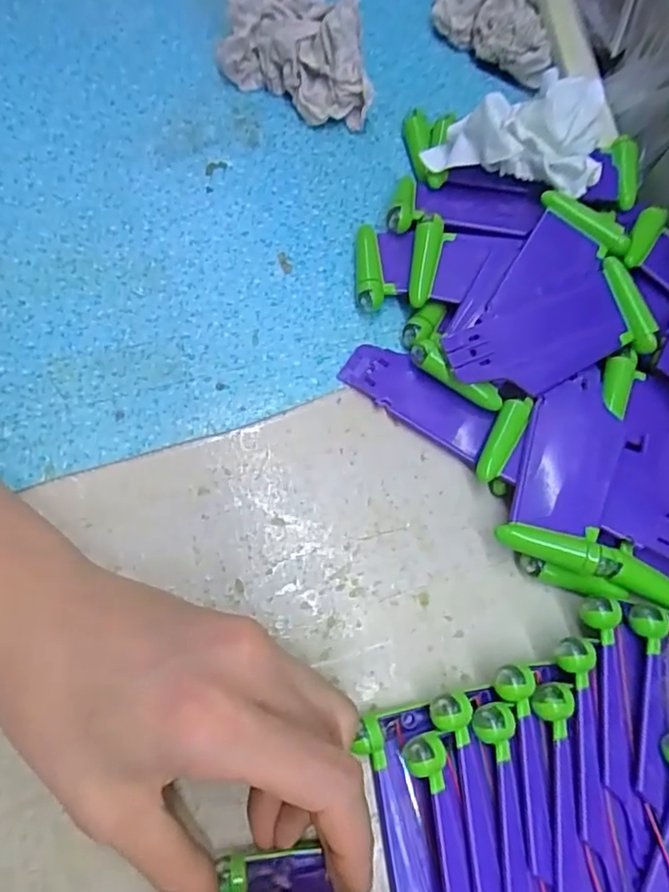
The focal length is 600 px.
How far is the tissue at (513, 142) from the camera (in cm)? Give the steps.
Opposite edges: (422, 163), (599, 163)
Physical span ≈ 8.1 cm
Apparent span = 599 - 422 = 177 px
Depth = focal length × physical span / apparent span = 600 × 8.1 / 177 = 27.5 cm
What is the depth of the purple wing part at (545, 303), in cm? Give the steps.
Opposite edges: (583, 235), (464, 382)
Physical span ≈ 8.0 cm
Apparent span = √((583 - 464)² + (382 - 235)²) = 189 px
Depth = focal length × physical span / apparent span = 600 × 8.0 / 189 = 25.4 cm
